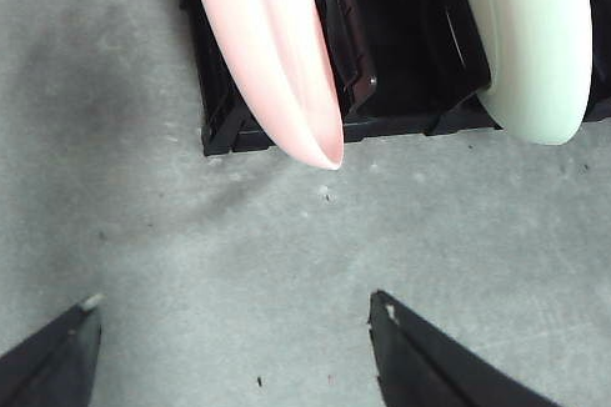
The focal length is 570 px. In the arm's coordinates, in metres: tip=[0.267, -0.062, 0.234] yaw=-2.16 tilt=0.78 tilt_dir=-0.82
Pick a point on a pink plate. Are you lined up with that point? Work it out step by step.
Pink plate: at (259, 14)
Going straight down, the gripper lands at: (155, 375)
Gap right in the picture: about 0.018 m
Gap up in the picture: about 0.122 m
Picture right, in the arm's axes = (cos(yaw), sin(yaw)) = (cos(-2.16), sin(-2.16)) = (-0.556, -0.831)
Picture up, in the arm's axes = (-sin(yaw), cos(yaw)) = (0.831, -0.556)
Move = gap right * picture right + gap up * picture up = 0.018 * (-0.556, -0.831) + 0.122 * (0.831, -0.556) = (0.091, -0.083) m
Target = tip + move = (0.267, -0.062) + (0.091, -0.083) = (0.358, -0.145) m
Distance to move = sqrt(0.091^2 + (-0.083)^2) = 0.123 m
Lined up (within 0.02 m)? 0.123 >= 0.02, so no
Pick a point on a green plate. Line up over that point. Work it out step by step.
Green plate: at (527, 0)
Going straight down, the gripper lands at: (155, 375)
Gap right in the picture: about 0.149 m
Gap up in the picture: about 0.157 m
Picture right, in the arm's axes = (cos(yaw), sin(yaw)) = (cos(-2.16), sin(-2.16)) = (-0.556, -0.831)
Picture up, in the arm's axes = (-sin(yaw), cos(yaw)) = (0.831, -0.556)
Move = gap right * picture right + gap up * picture up = 0.149 * (-0.556, -0.831) + 0.157 * (0.831, -0.556) = (0.048, -0.211) m
Target = tip + move = (0.267, -0.062) + (0.048, -0.211) = (0.315, -0.273) m
Distance to move = sqrt(0.048^2 + (-0.211)^2) = 0.216 m
Already lined up (within 0.02 m)? 0.216 >= 0.02, so no
